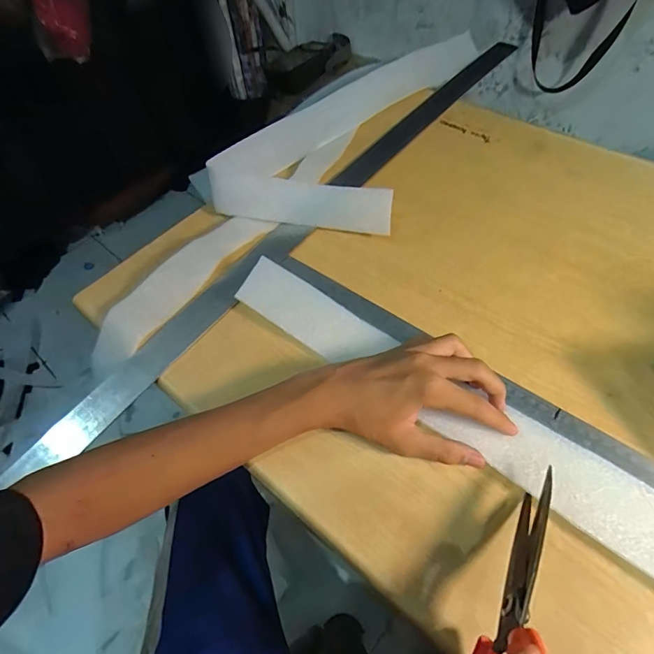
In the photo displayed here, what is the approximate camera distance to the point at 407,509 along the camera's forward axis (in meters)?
0.299

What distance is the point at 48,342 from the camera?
1.379 m

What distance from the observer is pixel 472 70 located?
65.6 cm

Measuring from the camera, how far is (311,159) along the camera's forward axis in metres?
0.538

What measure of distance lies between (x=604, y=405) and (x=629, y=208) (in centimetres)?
25.9

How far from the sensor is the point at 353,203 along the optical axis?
0.453 metres

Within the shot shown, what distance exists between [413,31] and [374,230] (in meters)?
1.216

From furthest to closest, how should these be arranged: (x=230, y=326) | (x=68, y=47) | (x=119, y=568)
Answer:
1. (x=68, y=47)
2. (x=119, y=568)
3. (x=230, y=326)

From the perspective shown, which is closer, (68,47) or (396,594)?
(396,594)

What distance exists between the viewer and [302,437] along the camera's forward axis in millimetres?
335

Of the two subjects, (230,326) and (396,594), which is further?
(230,326)

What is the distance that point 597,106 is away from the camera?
1116 millimetres

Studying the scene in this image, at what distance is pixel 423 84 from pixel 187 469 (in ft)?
2.016

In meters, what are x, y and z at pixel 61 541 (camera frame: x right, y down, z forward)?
(-0.183, 0.147, 0.285)

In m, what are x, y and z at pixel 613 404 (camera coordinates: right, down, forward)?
(0.234, 0.063, 0.338)

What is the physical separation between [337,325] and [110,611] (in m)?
0.835

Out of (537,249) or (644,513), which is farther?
(537,249)

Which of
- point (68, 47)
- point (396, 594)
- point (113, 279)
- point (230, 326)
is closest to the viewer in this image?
point (396, 594)

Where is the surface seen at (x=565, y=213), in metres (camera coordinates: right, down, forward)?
(0.266, -0.127, 0.463)

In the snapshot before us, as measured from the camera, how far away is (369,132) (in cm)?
57.5

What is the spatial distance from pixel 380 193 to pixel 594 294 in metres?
0.232

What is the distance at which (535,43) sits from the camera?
1108mm

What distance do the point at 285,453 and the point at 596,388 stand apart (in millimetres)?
264
